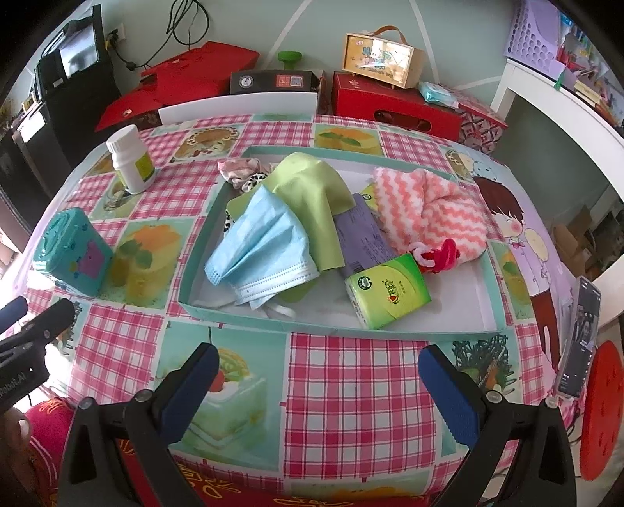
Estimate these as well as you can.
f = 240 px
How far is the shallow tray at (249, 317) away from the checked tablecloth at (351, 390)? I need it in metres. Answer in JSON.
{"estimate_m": 0.097}
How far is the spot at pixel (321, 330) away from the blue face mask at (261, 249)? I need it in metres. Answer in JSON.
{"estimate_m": 0.075}
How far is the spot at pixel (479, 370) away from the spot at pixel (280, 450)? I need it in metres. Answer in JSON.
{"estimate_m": 0.191}
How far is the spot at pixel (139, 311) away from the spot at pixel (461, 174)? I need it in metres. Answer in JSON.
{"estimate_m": 0.509}
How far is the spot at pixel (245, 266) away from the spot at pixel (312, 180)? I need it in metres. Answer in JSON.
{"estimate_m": 0.084}
